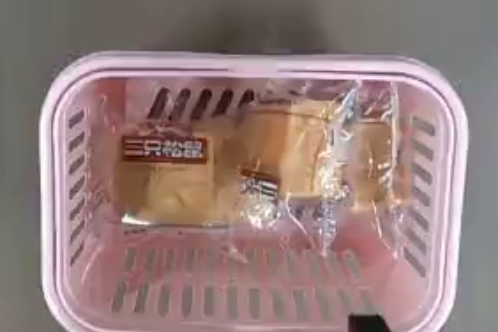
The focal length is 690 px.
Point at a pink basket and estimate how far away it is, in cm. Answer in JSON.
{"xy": [163, 290], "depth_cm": 51.9}
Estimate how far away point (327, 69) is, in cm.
43.6
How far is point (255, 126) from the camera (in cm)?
50.9
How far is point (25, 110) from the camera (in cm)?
59.9
